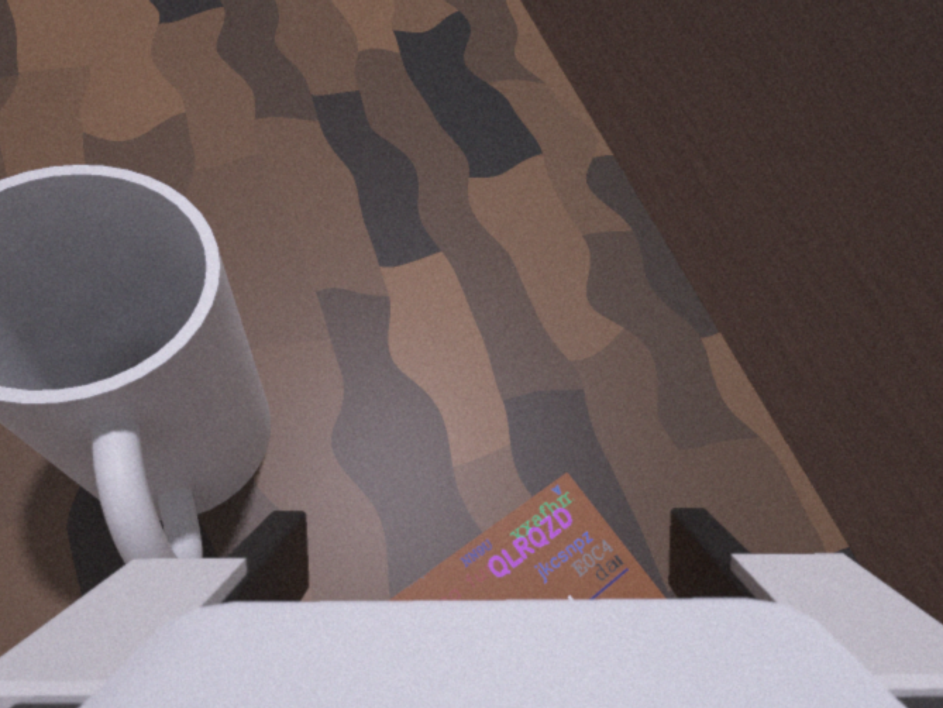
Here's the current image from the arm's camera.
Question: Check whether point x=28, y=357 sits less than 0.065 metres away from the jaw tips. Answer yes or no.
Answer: No.

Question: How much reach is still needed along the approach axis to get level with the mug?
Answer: Around 0.083 metres.

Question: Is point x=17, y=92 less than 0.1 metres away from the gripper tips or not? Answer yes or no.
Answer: No.

